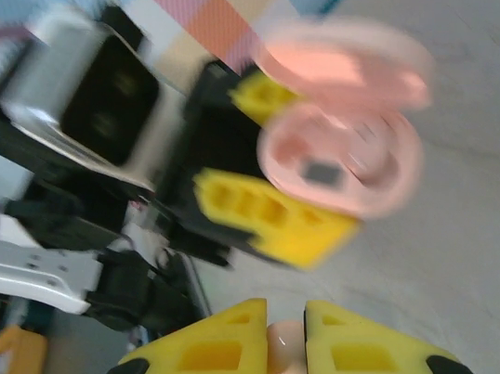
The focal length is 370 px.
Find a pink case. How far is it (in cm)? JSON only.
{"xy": [342, 150], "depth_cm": 12.8}
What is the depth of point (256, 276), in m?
0.48
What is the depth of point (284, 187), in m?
0.14
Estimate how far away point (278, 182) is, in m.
0.14
